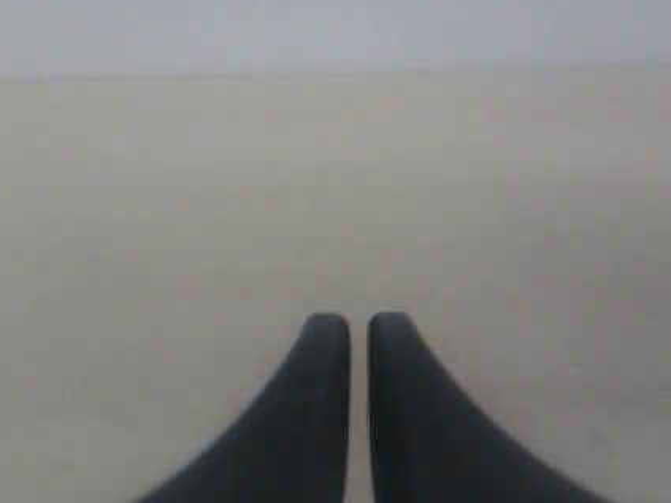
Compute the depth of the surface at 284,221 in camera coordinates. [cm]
48.7 cm
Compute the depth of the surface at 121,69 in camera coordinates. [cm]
68.3 cm
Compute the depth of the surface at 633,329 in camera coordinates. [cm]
38.5 cm
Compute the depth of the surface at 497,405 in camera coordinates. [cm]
35.2 cm
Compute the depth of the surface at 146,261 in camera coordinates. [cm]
46.2 cm
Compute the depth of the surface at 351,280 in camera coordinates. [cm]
43.5 cm
